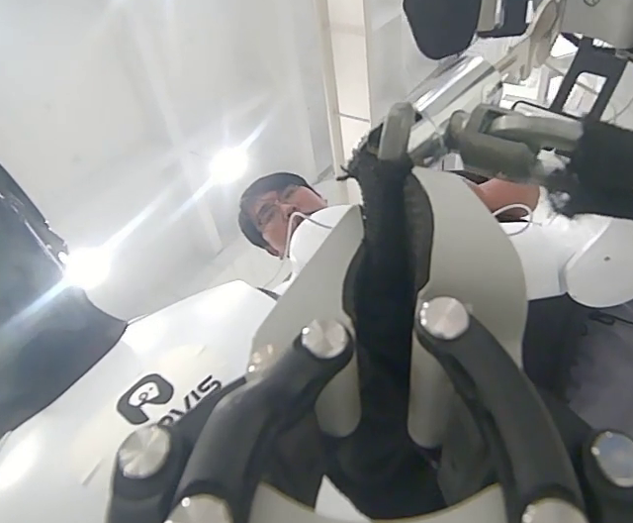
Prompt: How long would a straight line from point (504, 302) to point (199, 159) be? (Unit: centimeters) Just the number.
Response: 498.2

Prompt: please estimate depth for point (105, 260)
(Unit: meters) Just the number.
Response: 4.506

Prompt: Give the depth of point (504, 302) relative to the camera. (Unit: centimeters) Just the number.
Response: 9.7

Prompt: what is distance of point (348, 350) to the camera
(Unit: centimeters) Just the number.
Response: 8.8

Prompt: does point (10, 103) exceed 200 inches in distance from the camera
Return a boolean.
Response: False

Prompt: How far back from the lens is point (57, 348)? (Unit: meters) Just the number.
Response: 0.457

